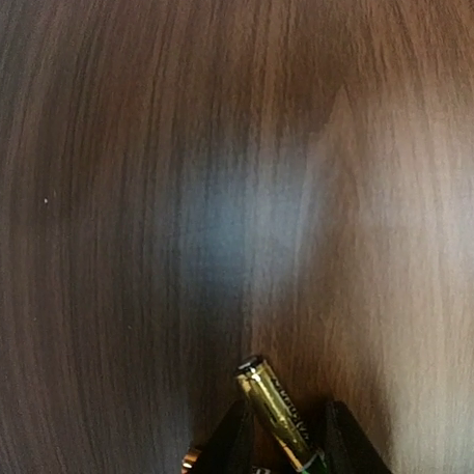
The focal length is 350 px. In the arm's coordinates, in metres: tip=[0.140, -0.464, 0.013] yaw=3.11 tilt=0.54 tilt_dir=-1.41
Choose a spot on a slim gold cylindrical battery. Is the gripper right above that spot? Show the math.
Slim gold cylindrical battery: pixel (275, 411)
Where the gripper would land: (290, 414)
Error right in the picture: about -0.004 m
Error up in the picture: about 0.001 m
Picture right, in the arm's axes = (cos(yaw), sin(yaw)) = (cos(3.11), sin(3.11)) = (-1.000, 0.032)
Picture up, in the arm's axes = (-sin(yaw), cos(yaw)) = (-0.032, -1.000)
Move = error right * picture right + error up * picture up = -0.004 * (-1.000, 0.032) + 0.001 * (-0.032, -1.000) = (0.004, -0.001) m
New position = tip + move = (0.140, -0.464) + (0.004, -0.001) = (0.144, -0.465) m
Length of the move = sqrt(0.004^2 + (-0.001)^2) = 0.004 m
Lined up (within 0.02 m)? 0.004 < 0.02, so yes
